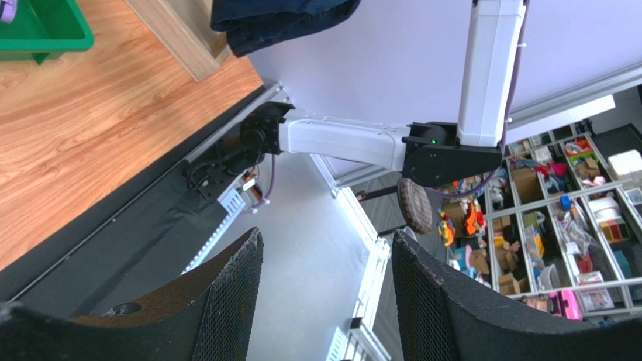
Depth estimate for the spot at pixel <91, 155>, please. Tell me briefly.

It's roughly 19.1 inches from the lens.

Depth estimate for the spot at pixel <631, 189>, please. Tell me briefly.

It's roughly 167.2 inches from the lens.

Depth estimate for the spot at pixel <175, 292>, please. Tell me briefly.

It's roughly 3.3 inches from the lens.

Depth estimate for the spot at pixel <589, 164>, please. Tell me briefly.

It's roughly 184.5 inches from the lens.

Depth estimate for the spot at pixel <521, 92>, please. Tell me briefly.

It's roughly 29.7 inches from the lens.

